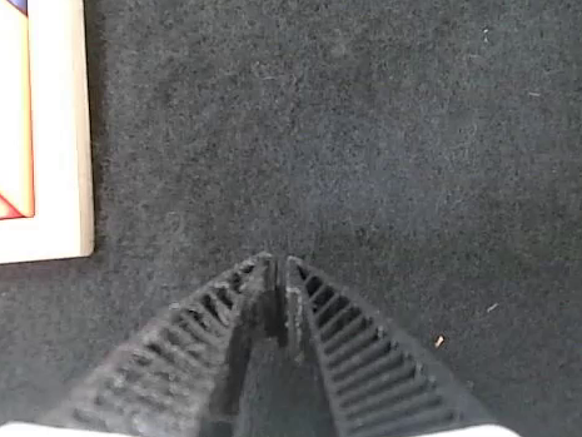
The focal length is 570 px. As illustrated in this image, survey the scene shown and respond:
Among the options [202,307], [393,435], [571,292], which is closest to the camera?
[393,435]

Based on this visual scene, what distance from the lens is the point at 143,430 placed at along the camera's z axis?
0.269 ft

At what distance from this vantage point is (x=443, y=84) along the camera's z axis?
0.460ft

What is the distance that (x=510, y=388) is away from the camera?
13.7 centimetres

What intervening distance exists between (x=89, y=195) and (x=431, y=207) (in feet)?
0.278

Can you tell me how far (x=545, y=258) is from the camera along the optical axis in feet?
0.450

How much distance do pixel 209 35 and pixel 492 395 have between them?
113mm

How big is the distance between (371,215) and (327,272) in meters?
0.018

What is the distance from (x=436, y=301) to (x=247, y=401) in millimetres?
51

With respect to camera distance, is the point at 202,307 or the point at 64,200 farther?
the point at 64,200

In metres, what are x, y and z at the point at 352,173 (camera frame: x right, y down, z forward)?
(0.015, -0.011, 0.141)

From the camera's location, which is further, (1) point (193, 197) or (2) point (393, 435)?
(1) point (193, 197)

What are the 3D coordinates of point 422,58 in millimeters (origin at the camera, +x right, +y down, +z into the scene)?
(33, -41, 141)

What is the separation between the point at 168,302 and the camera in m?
0.142

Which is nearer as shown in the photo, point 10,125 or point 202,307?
point 202,307

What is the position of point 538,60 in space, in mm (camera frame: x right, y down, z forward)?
(62, -40, 139)

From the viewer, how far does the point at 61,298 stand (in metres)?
0.144

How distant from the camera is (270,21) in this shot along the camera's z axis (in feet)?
0.470

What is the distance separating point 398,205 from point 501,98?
3.7 cm

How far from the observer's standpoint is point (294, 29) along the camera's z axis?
143 millimetres

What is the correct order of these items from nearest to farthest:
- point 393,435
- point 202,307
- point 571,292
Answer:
point 393,435 → point 202,307 → point 571,292

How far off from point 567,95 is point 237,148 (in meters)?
0.083

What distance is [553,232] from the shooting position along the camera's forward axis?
0.450 ft
